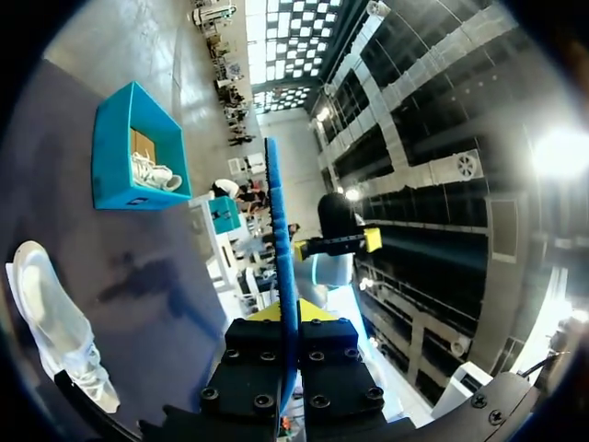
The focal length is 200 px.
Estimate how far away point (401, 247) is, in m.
6.132
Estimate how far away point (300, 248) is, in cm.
30.7
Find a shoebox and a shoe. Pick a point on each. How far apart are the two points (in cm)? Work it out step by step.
Shoebox: at (224, 207), depth ≈ 148.1 cm
Shoe: at (152, 175), depth ≈ 42.3 cm
Difference across the image ≈ 15.8 cm
Depth difference = 148.1 − 42.3 = 105.8 cm
Distance = √(difference across the image² + depth difference²) = √(15.8² + 105.8²) = 107.0 cm
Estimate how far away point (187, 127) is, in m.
3.203
